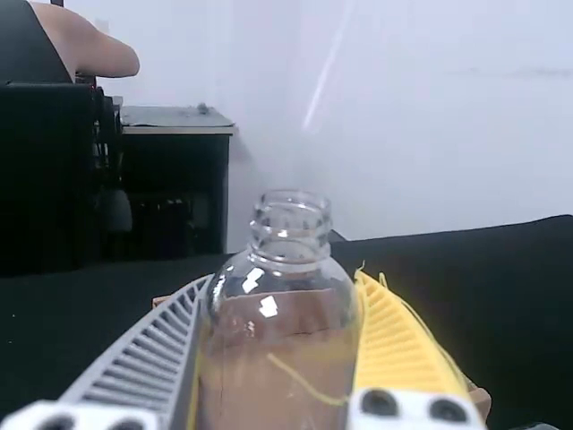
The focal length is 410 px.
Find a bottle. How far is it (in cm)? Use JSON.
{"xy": [281, 329], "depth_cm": 9.8}
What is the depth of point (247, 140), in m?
1.97
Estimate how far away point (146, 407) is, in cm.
7.8
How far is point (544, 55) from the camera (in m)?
0.75
